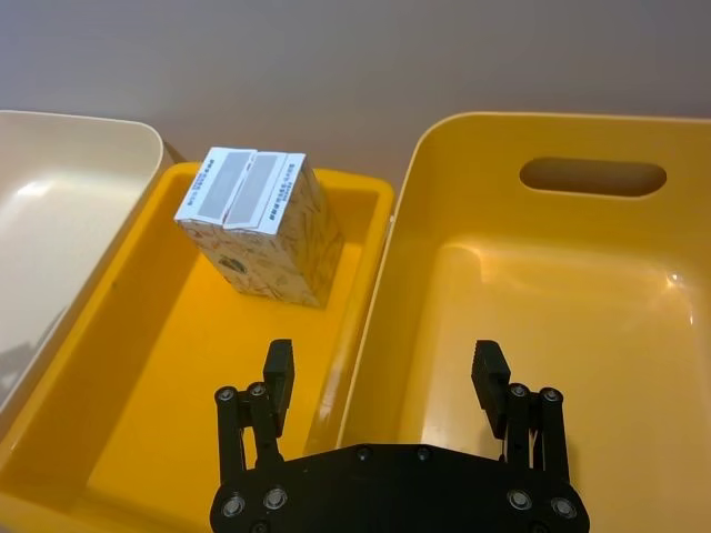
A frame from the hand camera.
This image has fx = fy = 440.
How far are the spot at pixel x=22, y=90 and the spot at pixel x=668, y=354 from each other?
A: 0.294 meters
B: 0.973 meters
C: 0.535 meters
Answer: C
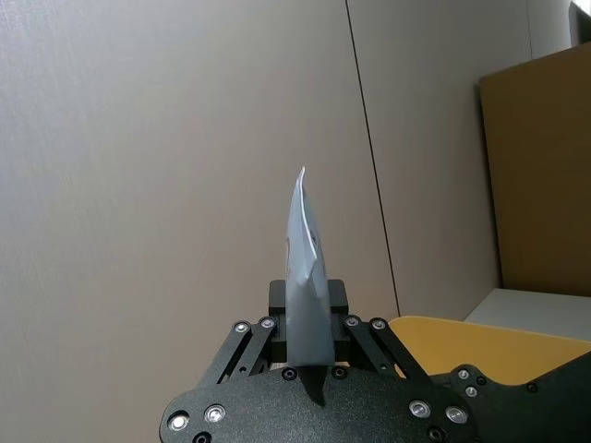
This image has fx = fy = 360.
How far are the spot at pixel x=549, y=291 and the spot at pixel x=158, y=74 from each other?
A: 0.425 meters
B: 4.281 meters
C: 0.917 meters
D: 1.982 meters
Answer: C
